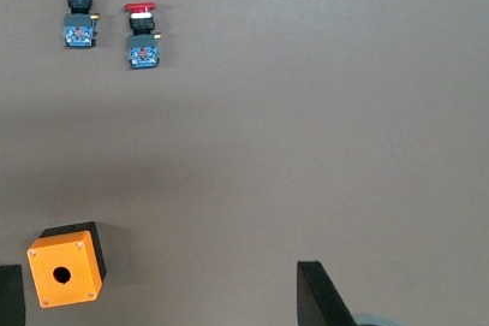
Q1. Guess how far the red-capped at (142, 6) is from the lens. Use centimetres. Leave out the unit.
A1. 55.6

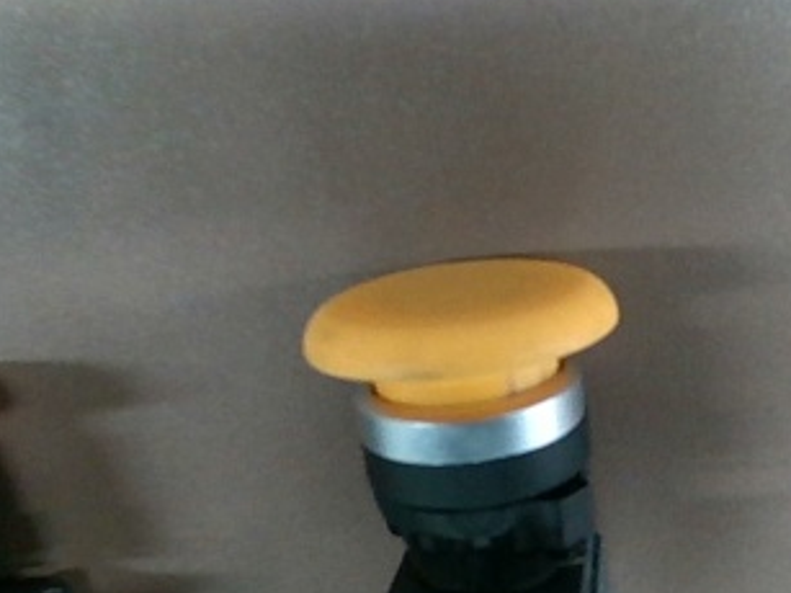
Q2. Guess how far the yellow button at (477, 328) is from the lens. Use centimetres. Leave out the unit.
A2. 12.3

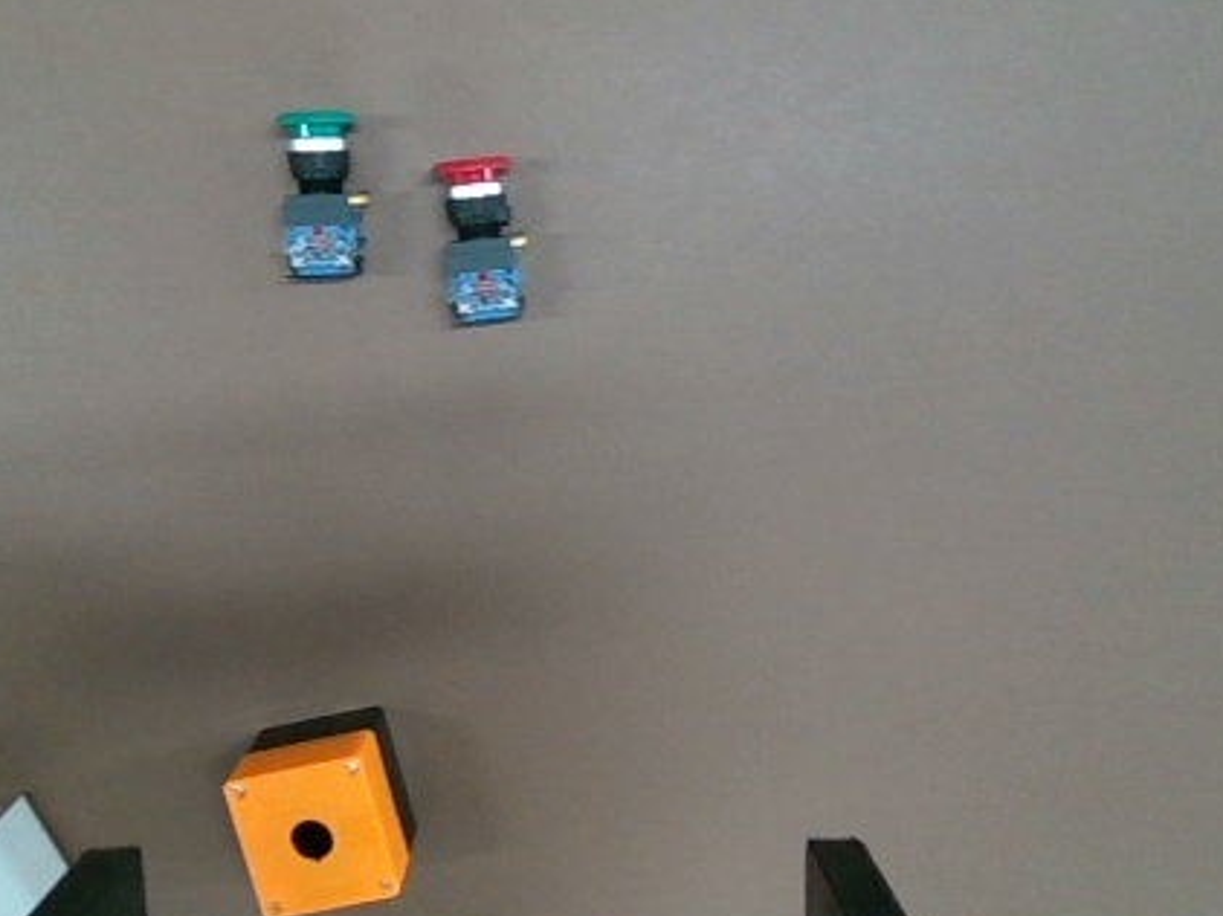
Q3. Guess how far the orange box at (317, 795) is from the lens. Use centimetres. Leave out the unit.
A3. 55.7

